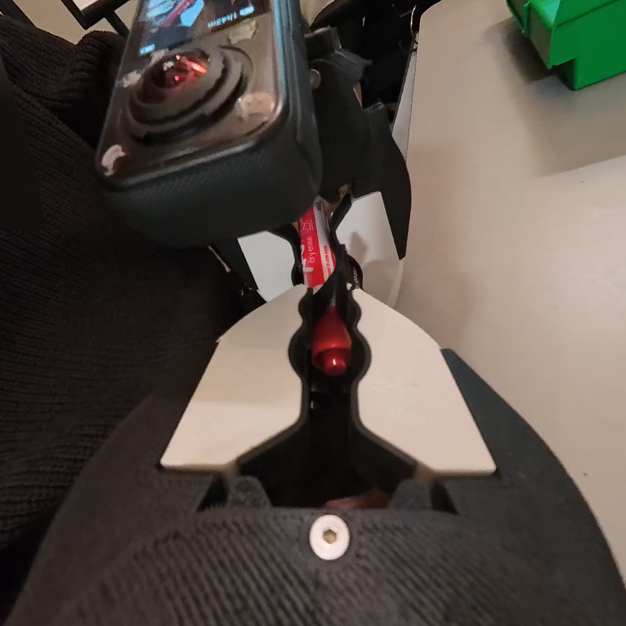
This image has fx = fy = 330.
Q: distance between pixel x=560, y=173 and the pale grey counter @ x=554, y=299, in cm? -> about 9.6 centimetres
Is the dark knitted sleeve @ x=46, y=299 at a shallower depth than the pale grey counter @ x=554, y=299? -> no
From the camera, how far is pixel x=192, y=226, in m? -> about 0.073 metres
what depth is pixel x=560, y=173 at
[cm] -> about 20.1 centimetres
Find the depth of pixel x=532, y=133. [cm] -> about 23.0 centimetres
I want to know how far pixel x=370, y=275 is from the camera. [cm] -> about 17.7 centimetres
